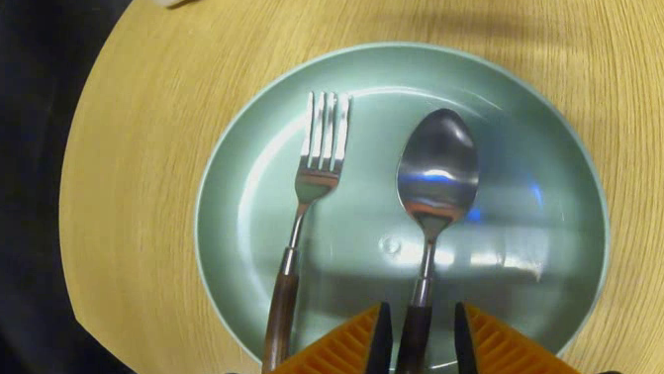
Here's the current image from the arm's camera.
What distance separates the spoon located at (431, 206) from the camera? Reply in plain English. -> The spoon located at (431, 206) sits 14.3 cm from the camera.
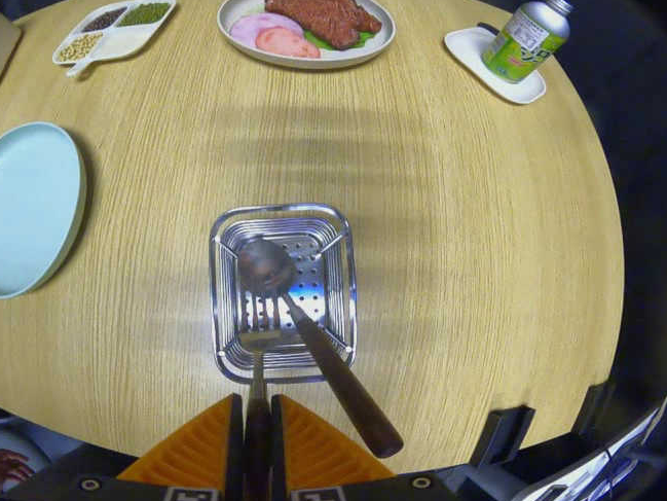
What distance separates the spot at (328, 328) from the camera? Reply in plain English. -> The spot at (328, 328) sits 26.3 cm from the camera.
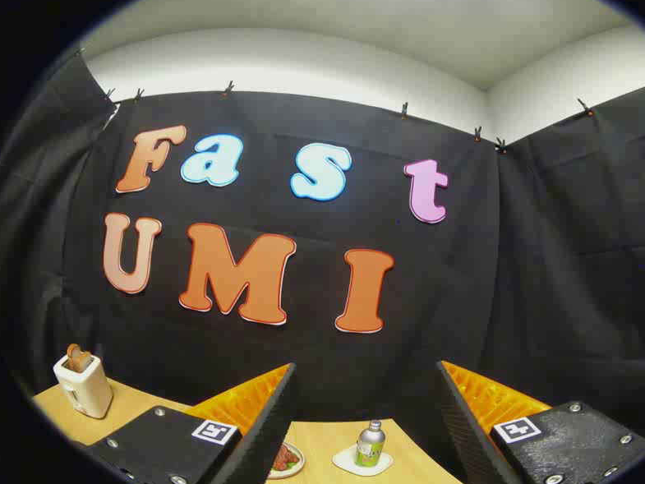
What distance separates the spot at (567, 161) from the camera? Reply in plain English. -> The spot at (567, 161) sits 61.2 cm from the camera.
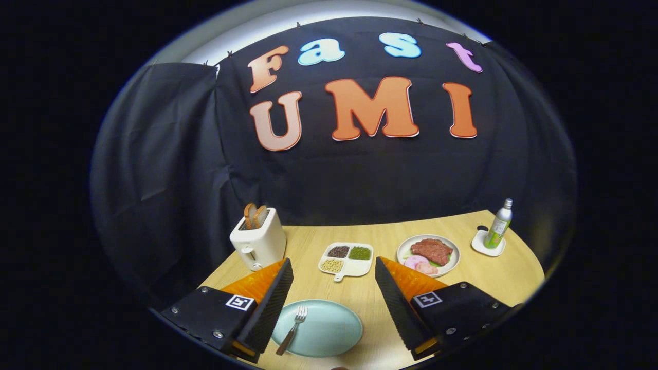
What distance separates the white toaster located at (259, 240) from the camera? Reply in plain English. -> The white toaster located at (259, 240) sits 41.1 cm from the camera.
